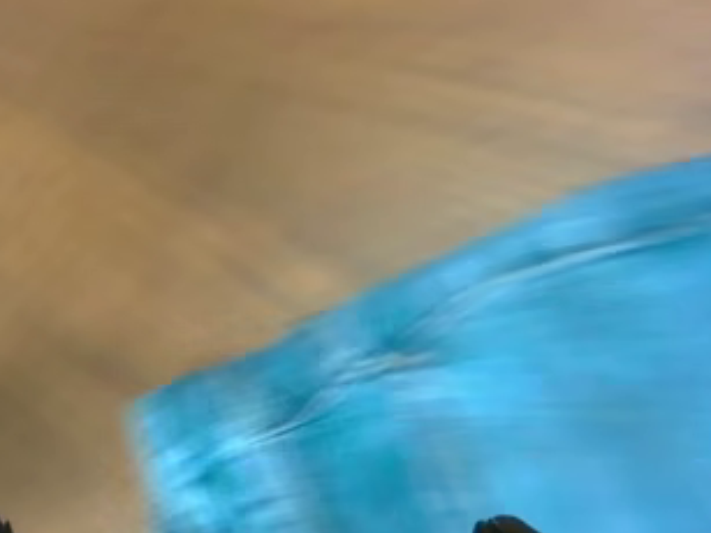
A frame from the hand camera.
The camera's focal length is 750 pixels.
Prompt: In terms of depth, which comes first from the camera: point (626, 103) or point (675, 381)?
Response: point (675, 381)

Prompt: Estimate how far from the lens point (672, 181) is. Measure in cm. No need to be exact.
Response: 23 centimetres

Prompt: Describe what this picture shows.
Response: A blurry close-up shows a piece of blue, denim-like fabric with a seam along its edge, lying over a brown, wood-like surface.

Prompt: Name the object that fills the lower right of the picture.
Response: It is a piece of blue fabric with a stitched hem, possibly denim.

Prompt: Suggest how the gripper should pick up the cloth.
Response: Pinch it gently by an edge.

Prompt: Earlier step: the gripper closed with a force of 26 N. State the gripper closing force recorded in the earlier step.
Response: The gripper closed with a force of 26 N.

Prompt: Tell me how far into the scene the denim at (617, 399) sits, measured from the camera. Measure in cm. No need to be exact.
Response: 23 centimetres

